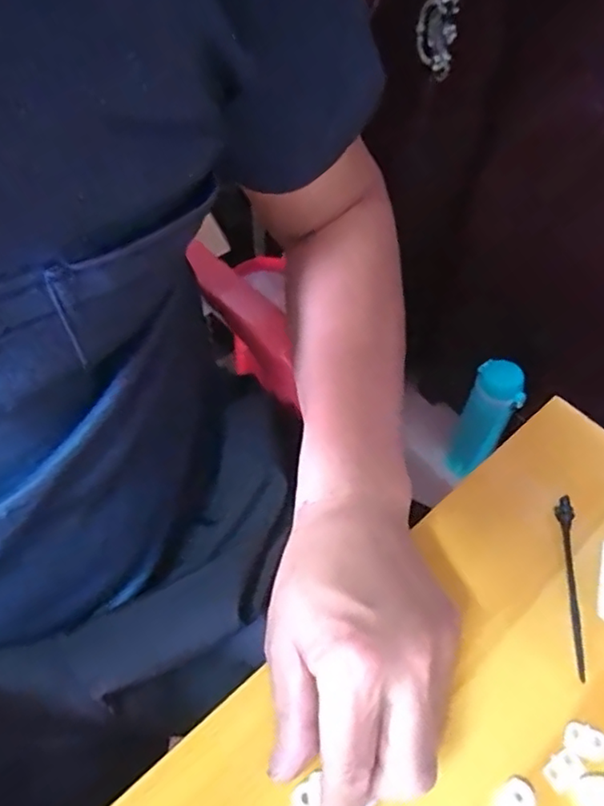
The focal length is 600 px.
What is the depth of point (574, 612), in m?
0.34
